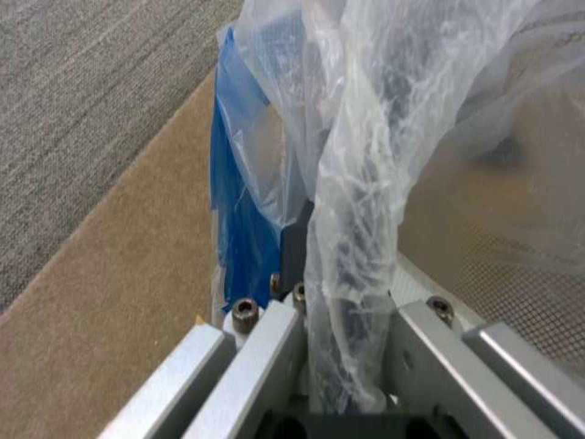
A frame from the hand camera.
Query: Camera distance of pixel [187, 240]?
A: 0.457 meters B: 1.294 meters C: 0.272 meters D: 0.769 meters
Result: A: 0.457 meters
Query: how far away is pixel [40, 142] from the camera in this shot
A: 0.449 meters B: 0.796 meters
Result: A: 0.449 meters
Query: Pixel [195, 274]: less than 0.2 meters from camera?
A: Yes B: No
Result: B: No
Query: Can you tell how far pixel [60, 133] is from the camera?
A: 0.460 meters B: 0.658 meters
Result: A: 0.460 meters
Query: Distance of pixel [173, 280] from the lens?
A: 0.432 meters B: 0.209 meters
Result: A: 0.432 meters
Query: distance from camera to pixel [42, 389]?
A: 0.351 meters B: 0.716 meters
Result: A: 0.351 meters
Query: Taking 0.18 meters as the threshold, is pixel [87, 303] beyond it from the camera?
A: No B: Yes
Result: B: Yes
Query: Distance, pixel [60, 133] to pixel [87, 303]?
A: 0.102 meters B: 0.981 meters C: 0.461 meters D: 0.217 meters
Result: D: 0.217 meters
